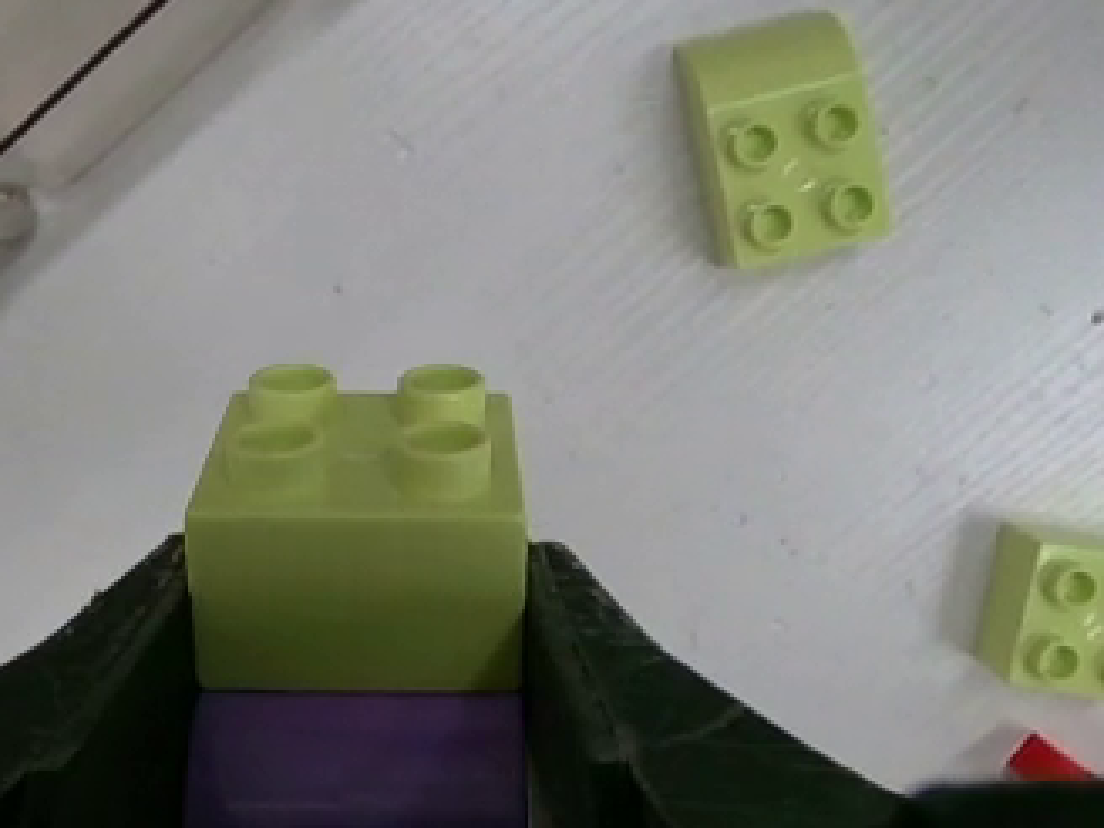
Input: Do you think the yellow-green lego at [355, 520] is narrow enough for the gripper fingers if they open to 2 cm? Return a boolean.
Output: False
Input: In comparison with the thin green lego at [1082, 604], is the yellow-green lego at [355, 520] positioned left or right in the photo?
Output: left
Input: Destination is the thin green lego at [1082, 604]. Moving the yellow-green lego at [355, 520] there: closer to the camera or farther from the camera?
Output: farther
